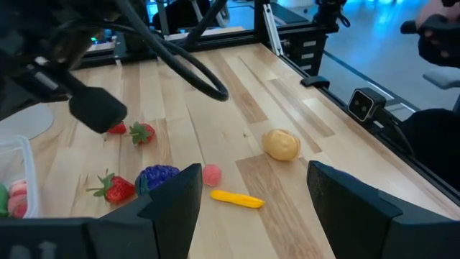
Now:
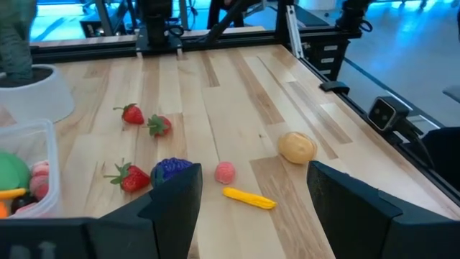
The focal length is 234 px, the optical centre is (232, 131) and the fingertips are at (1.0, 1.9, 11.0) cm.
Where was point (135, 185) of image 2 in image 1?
[120, 195]
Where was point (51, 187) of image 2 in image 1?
[30, 205]
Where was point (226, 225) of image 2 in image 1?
[215, 228]
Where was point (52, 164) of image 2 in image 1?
[30, 182]
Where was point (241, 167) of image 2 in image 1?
[227, 168]
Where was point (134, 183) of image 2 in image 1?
[118, 194]
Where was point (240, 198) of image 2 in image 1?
[228, 199]
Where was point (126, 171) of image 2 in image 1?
[110, 182]
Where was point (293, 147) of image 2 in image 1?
[278, 145]
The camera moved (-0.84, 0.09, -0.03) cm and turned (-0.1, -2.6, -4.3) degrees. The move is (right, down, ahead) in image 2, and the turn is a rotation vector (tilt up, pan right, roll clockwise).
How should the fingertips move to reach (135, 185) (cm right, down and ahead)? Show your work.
In image 1: (120, 195)
Lens distortion: small
Without the rotation = (120, 195) rotated by (0.1, 2.6, 4.3) degrees = (128, 185)
Parallax in x = 128 - 135 = -7 px, too small to triangulate
Depth by eye ≈ 28.9 cm
Right of the camera = (x - centre x) × depth / focal length = (135 - 232) × 28.9 / 234 = -12.0 cm
Down from the camera = (y - centre y) × depth / focal length = (185 - 131) × 28.9 / 234 = 6.7 cm
From the fingertips = (right, down, depth) - fingertips = (-12.0, 6.7, 28.9) - (1.0, 1.9, 11.0) = (-13.0, 4.8, 17.9) cm
Would the fingertips close on that exact spot? no
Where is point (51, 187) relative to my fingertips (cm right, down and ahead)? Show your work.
In image 1: (30, 205)
Lens distortion: small
Without the rotation = (30, 205) rotated by (0.1, 2.6, 4.3) degrees = (43, 187)
Parallax in x = 43 - 51 = -8 px, too small to triangulate
Depth by eye ≈ 24.0 cm
Right of the camera ≈ -18.9 cm
Down from the camera ≈ 5.8 cm
From the fingertips = (right, down, depth) - fingertips = (-18.9, 5.8, 24.0) - (1.0, 1.9, 11.0) = (-19.9, 3.9, 13.0) cm
Would the fingertips close on that exact spot? no
